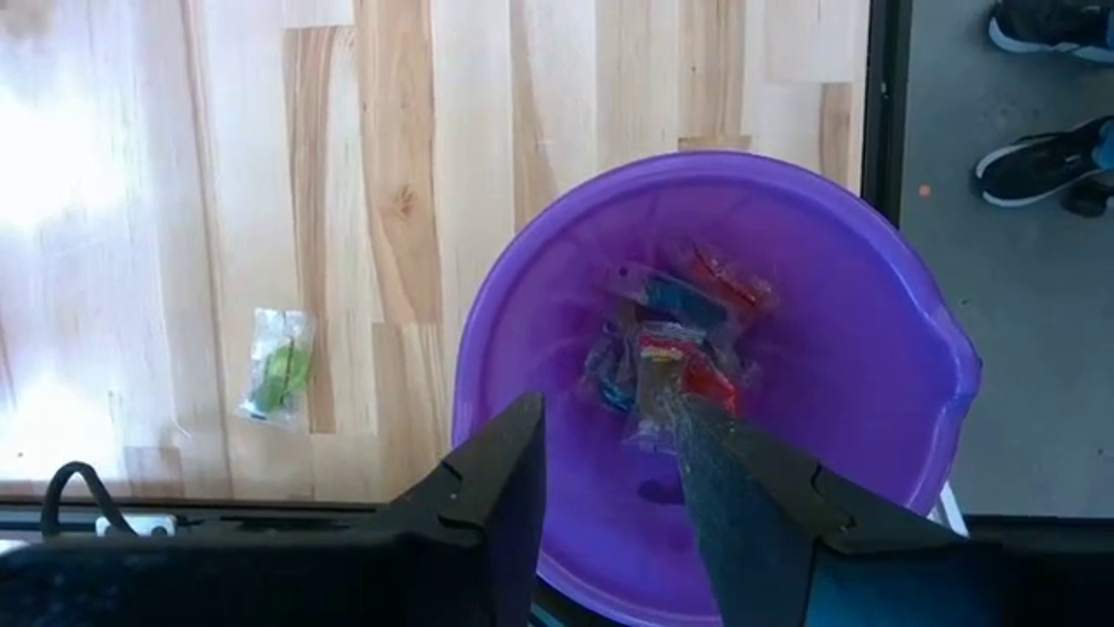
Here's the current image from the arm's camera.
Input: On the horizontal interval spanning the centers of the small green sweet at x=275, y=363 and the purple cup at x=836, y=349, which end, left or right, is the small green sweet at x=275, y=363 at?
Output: Left
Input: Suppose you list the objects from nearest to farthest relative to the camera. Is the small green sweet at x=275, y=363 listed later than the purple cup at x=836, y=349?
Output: Yes
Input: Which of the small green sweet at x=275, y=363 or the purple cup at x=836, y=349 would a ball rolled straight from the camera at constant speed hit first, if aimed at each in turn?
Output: The purple cup
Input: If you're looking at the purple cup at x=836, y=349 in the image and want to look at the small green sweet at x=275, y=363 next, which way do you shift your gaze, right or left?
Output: Left
